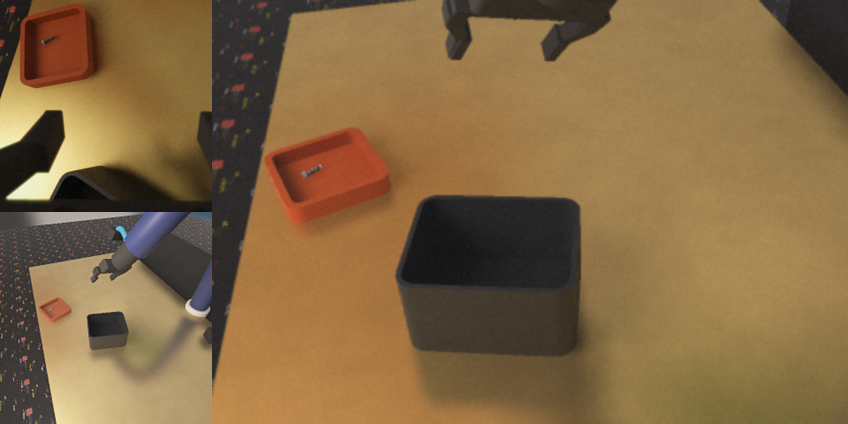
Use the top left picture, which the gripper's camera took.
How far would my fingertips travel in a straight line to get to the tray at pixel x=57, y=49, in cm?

24.2 cm from the fingertips.

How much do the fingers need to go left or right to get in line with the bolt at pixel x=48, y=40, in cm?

It's 11.5 cm left.

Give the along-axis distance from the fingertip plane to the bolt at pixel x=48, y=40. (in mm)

It's 226 mm.

